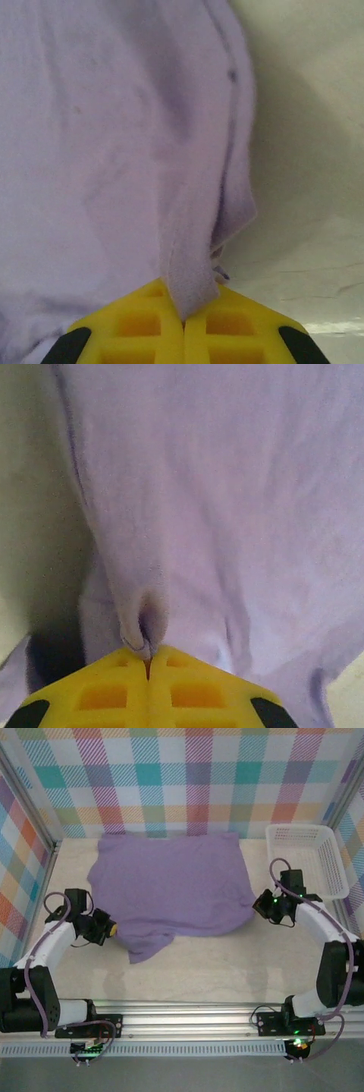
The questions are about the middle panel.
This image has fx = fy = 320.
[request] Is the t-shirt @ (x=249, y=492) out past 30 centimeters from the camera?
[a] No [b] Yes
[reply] a
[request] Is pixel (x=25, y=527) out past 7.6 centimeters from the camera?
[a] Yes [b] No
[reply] a
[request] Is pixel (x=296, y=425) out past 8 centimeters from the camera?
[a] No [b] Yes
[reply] b
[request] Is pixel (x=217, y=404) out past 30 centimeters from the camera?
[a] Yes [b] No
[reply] b
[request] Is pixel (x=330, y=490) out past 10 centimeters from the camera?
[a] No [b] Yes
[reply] b
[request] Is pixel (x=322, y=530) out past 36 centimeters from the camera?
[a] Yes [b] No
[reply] b
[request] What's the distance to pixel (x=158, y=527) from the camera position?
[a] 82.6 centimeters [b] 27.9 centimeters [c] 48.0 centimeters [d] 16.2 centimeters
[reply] d
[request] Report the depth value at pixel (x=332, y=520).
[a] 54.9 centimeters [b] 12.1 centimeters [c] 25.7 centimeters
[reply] c
